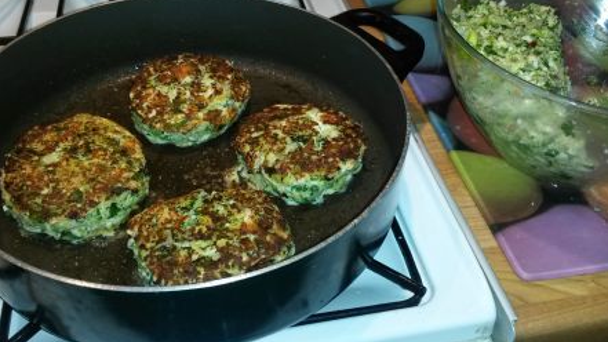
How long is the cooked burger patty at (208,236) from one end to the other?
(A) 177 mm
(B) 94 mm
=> B
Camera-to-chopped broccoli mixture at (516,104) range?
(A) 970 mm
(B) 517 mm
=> B
